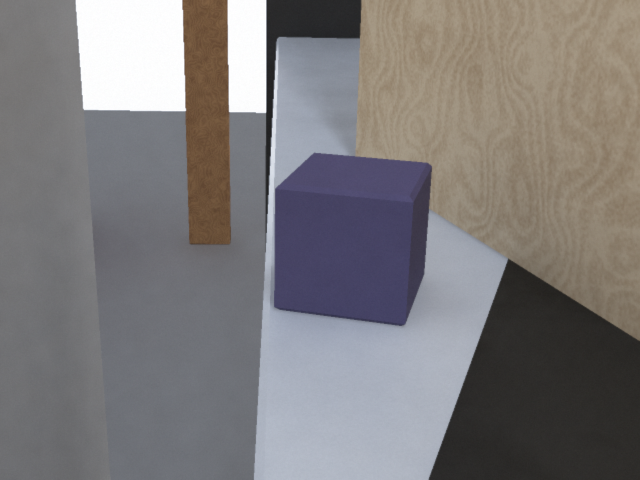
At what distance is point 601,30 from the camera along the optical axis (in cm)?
21.9

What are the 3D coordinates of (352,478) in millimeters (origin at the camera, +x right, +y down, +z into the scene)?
(6, 45, 162)

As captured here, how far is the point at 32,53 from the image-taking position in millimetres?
653

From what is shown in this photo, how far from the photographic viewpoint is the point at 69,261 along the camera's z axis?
2.539ft

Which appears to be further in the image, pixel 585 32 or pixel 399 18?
pixel 399 18

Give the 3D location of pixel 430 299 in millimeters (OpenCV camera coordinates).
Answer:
(31, 17, 241)

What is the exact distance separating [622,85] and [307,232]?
0.088 m

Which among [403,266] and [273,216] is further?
[273,216]

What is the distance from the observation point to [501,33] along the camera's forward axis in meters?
0.261

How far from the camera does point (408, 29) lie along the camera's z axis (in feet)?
1.039

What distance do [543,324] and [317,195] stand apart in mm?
69

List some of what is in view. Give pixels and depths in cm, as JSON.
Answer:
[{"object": "block", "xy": [351, 237], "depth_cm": 21.8}]

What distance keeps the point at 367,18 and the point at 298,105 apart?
149 mm

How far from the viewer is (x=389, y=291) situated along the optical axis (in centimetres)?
22.0

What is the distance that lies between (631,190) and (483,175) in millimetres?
69

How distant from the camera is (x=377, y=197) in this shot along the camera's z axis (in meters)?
0.213

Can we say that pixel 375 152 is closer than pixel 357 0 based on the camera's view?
Yes

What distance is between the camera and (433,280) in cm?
25.4
